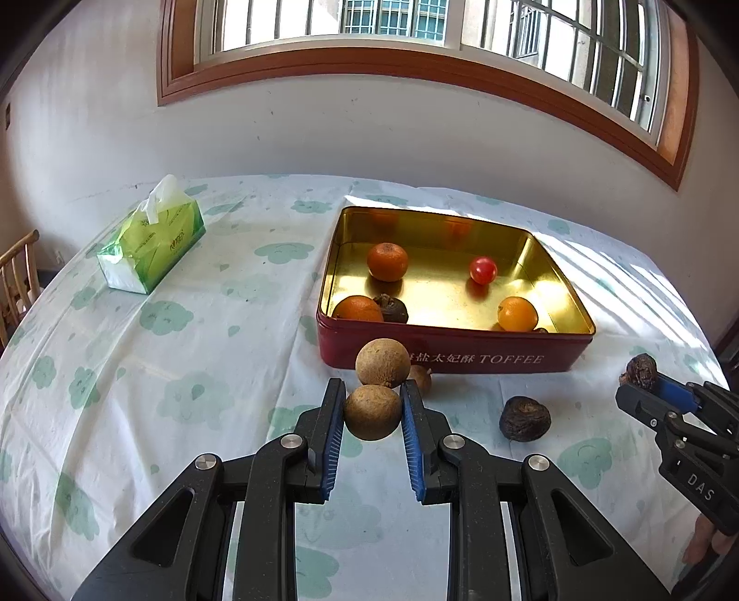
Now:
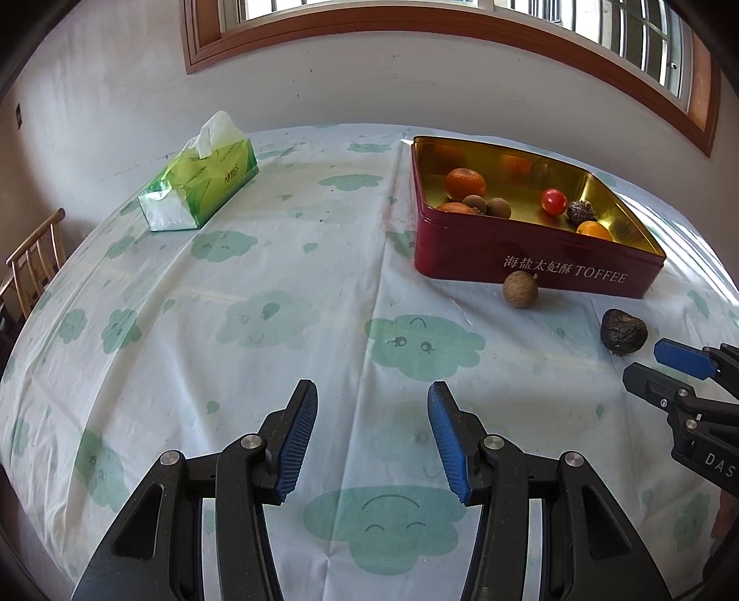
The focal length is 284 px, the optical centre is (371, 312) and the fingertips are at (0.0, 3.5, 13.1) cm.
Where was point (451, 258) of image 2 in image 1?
[350, 351]
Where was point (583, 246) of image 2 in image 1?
[491, 336]
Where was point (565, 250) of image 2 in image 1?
[471, 340]
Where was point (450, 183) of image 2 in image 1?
[371, 260]
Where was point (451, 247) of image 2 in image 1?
[347, 343]
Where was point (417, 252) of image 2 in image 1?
[321, 343]
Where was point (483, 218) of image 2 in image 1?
[374, 325]
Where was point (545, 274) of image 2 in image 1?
[444, 364]
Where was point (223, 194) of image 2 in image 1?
[170, 260]
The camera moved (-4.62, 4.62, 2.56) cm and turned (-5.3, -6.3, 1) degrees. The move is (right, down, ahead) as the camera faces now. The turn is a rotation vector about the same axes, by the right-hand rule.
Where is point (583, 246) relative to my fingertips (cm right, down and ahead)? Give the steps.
In image 1: (491, 336)
Lens distortion: too large to triangulate
Estimated depth ≈ 15.2 cm
Right of the camera ≈ 14.6 cm
Down from the camera ≈ -4.5 cm
From the fingertips = (right, down, depth) - fingertips = (14.6, -4.5, 15.2) - (0.0, 3.5, 13.1) = (14.6, -8.0, 2.1) cm
Between the fingers? no
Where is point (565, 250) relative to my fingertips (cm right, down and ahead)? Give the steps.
In image 1: (471, 340)
Lens distortion: too large to triangulate
Estimated depth ≈ 15.7 cm
Right of the camera ≈ 13.2 cm
Down from the camera ≈ -4.2 cm
From the fingertips = (right, down, depth) - fingertips = (13.2, -4.2, 15.7) - (0.0, 3.5, 13.1) = (13.2, -7.7, 2.6) cm
Between the fingers? no
